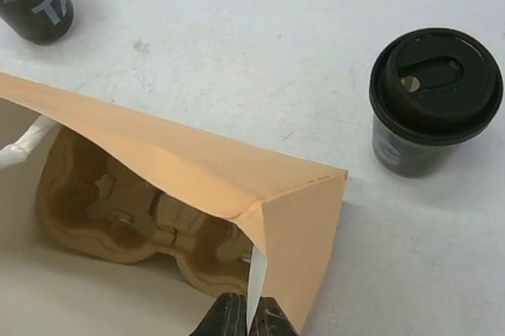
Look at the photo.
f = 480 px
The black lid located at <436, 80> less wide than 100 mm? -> Yes
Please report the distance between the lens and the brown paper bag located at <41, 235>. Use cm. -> Looks like 35.2 cm.
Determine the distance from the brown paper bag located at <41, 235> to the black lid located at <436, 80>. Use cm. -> Best guess: 29.9 cm.
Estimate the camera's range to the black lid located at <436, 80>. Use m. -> Maybe 0.317 m.
